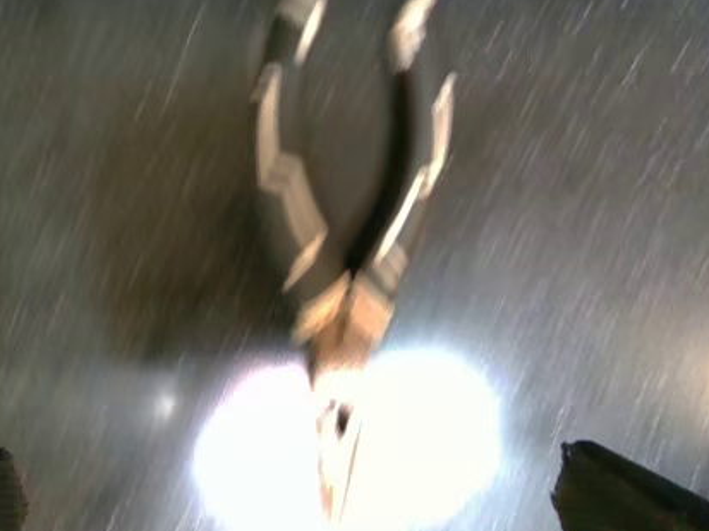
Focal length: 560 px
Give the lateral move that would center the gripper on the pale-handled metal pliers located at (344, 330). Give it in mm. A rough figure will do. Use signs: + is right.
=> 15
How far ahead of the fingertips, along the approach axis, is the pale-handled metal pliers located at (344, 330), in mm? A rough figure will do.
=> 74
